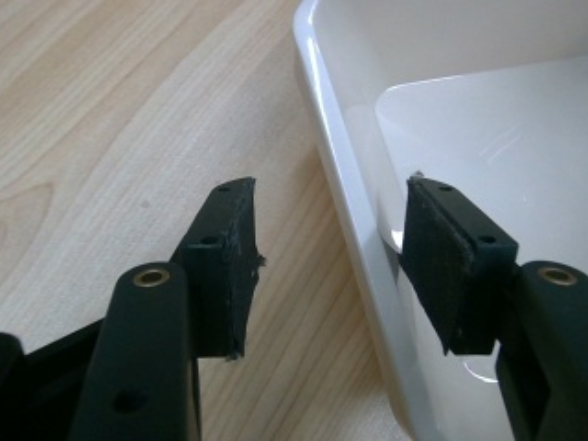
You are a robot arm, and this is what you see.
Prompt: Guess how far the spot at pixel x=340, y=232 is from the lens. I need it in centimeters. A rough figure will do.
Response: It's roughly 16 centimeters from the lens.

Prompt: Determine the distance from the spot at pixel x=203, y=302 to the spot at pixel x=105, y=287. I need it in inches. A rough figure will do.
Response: About 3 inches apart.

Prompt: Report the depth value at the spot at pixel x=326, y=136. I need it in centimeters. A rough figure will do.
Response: Close to 10 centimeters.

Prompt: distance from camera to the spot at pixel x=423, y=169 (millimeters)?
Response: The spot at pixel x=423, y=169 sits about 167 millimeters away.

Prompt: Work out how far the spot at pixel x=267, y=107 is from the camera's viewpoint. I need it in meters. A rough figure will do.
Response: Maybe 0.17 meters.

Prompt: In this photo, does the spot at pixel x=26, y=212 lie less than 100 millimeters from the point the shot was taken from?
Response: no

